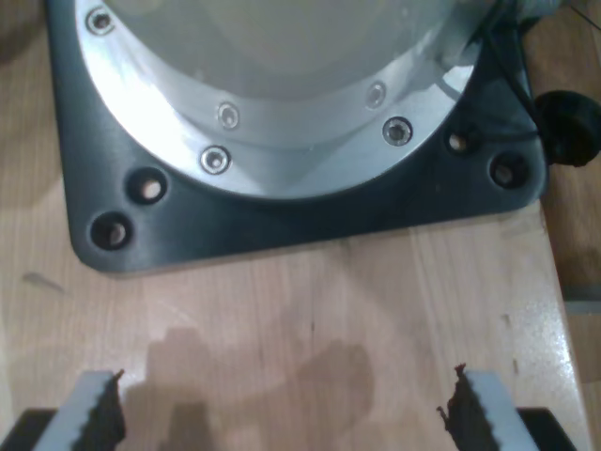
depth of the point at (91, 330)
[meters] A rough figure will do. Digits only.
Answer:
0.17
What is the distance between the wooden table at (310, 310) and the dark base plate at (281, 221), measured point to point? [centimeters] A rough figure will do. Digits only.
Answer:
3
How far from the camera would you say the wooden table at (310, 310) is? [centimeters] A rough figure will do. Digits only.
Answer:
18
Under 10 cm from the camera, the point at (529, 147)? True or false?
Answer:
False
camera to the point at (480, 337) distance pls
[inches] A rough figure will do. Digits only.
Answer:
7
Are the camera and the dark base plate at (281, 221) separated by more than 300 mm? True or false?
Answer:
False
